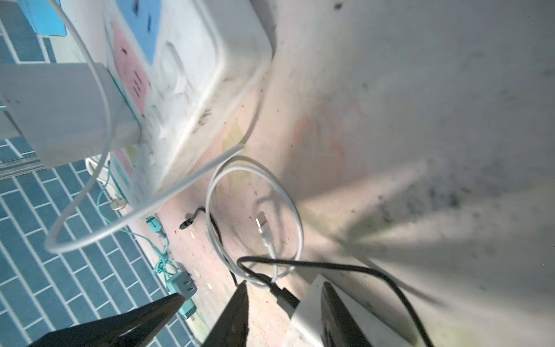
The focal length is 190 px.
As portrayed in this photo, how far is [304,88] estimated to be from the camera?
82mm

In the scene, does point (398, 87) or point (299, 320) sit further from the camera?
point (299, 320)

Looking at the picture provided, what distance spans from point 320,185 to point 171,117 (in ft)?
0.270

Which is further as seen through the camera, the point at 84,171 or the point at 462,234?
the point at 84,171

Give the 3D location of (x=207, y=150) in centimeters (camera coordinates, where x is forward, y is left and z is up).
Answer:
(15.0, 5.6, 2.1)

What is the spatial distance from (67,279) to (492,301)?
35.82 inches

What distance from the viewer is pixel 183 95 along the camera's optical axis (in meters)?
0.086

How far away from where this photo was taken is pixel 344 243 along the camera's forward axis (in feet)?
0.328

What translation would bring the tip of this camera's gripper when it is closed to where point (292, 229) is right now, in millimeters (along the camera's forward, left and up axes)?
(26, -7, 22)

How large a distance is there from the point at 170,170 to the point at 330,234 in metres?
0.118

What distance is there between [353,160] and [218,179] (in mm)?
103

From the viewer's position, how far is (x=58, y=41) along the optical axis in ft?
1.023

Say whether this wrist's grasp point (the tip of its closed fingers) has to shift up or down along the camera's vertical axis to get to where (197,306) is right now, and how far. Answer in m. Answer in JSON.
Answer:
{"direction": "down", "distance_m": 0.208}

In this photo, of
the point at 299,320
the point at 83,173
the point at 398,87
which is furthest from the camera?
the point at 83,173

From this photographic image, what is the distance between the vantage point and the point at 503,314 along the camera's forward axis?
0.067m

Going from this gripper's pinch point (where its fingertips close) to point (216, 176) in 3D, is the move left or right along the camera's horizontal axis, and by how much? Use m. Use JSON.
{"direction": "left", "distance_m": 0.050}

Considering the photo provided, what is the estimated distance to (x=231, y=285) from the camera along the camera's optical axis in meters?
0.233

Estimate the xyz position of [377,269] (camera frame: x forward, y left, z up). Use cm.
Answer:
(9.3, -4.6, -4.0)

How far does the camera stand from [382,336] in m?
0.097

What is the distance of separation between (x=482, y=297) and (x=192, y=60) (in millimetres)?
133

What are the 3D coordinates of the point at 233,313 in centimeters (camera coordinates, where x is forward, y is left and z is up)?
(7.4, 1.8, -4.7)

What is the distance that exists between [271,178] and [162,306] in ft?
0.429

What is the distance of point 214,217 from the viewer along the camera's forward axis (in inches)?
7.47

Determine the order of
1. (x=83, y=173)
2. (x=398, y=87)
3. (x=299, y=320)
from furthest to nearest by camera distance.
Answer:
(x=83, y=173), (x=299, y=320), (x=398, y=87)

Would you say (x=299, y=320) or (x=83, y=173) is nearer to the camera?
(x=299, y=320)

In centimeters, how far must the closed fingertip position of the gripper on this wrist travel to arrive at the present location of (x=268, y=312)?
12.3

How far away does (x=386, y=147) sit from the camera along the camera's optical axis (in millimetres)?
71
